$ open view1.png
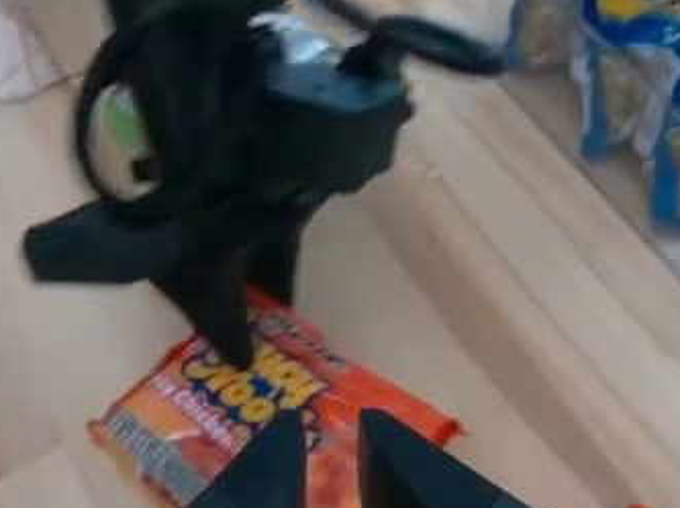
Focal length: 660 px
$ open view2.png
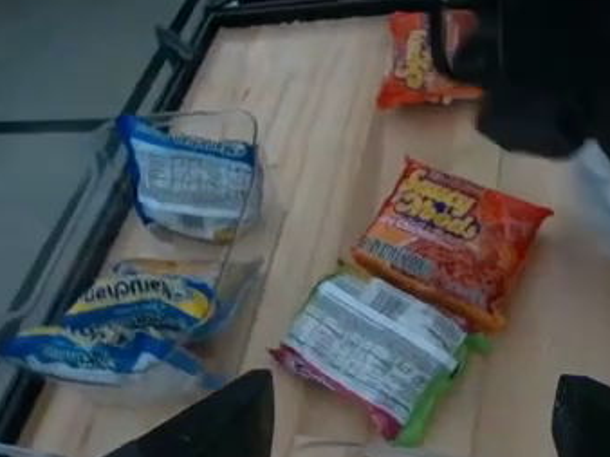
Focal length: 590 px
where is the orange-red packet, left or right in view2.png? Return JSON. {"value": "right"}
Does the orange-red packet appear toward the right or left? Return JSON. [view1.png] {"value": "left"}
